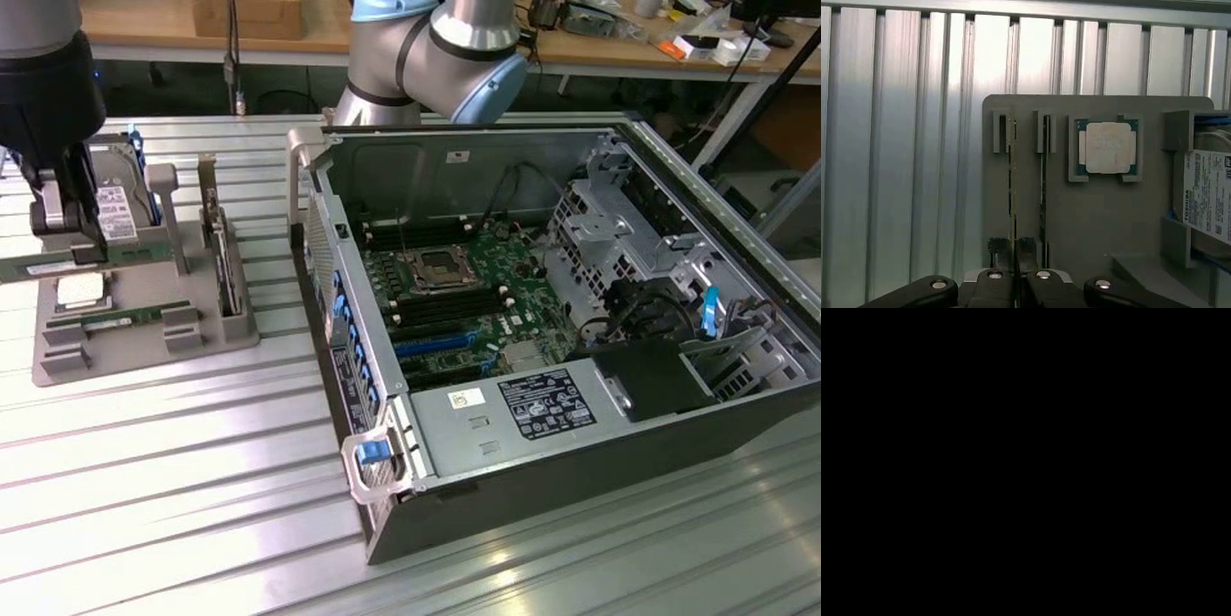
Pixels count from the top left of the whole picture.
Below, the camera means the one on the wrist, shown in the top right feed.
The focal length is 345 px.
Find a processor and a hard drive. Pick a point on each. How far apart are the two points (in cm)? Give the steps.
Processor: pixel (1106, 147), depth ≈ 29.0 cm
Hard drive: pixel (1222, 200), depth ≈ 23.5 cm
Gap across the image ≈ 7.2 cm
Depth gap = 29.0 − 23.5 = 5.5 cm
Distance = √(gap across the image² + depth gap²) = √(7.2² + 5.5²) = 9.1 cm
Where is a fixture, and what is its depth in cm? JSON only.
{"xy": [1104, 225], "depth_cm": 30.4}
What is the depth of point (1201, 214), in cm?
25.8
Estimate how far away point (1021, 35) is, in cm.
30.8
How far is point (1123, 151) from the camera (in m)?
0.291
